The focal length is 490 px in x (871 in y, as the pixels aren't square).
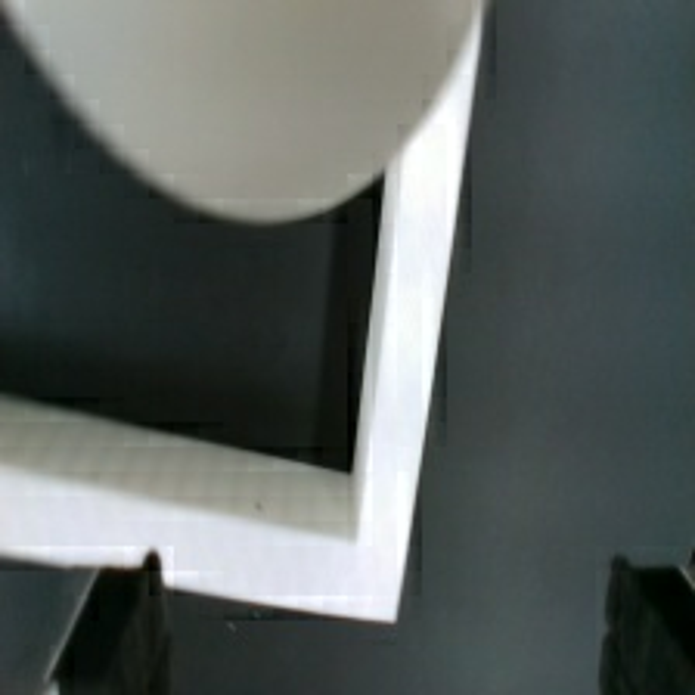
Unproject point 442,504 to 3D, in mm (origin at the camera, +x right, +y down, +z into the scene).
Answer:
(40, 41, 221)

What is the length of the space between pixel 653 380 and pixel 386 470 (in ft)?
0.416

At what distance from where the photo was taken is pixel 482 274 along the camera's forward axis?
201mm

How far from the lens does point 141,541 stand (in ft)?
0.585

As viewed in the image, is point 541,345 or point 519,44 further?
point 541,345

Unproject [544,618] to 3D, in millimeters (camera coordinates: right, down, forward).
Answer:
(93, 76, 238)

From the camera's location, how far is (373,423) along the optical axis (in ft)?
0.578

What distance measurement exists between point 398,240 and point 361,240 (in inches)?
1.27

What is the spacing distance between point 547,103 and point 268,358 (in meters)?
0.123

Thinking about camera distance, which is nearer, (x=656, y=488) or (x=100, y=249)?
(x=100, y=249)

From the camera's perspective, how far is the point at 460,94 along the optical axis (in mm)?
156

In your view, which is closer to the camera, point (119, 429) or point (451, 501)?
point (119, 429)

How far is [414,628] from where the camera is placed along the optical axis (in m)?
0.233

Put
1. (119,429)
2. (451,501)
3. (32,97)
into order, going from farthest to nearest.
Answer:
(451,501) → (119,429) → (32,97)

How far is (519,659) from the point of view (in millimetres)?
242

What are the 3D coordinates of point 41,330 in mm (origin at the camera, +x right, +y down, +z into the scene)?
(-121, -2, 192)

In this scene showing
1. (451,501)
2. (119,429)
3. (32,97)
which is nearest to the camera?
(32,97)

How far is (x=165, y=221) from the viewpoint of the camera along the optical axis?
18.7 cm

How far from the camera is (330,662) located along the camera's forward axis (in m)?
0.233

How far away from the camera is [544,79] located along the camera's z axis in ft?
0.617

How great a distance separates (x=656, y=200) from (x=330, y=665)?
0.600 ft

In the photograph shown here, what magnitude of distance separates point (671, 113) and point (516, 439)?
9.5cm

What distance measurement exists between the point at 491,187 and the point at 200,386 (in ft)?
0.413
